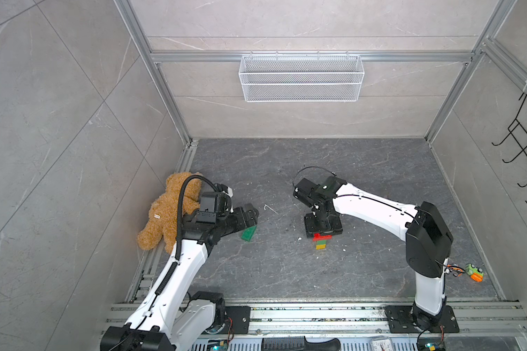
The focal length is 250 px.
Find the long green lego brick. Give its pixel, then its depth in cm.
(247, 233), 91.2 cm
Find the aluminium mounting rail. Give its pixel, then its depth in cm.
(478, 320), 76.4 cm
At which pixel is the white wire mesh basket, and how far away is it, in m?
(273, 81), 0.902 m
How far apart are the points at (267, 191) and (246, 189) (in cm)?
9.0
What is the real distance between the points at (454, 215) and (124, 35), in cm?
134.3
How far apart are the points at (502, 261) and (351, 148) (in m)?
0.684
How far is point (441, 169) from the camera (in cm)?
118.4
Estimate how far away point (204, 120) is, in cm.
118.9
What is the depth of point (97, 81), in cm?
71.4
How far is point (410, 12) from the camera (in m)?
0.838
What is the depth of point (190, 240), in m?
0.549
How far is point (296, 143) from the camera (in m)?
1.223
